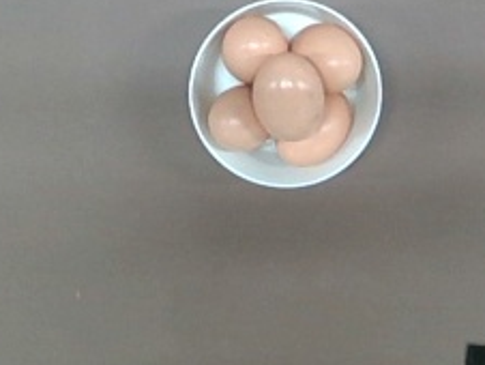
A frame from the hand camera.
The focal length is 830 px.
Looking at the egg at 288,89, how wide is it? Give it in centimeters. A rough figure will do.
4 cm

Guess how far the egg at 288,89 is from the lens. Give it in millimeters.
495 mm

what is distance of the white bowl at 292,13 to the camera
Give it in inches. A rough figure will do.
21 in

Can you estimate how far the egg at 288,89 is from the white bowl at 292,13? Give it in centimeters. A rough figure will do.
6 cm

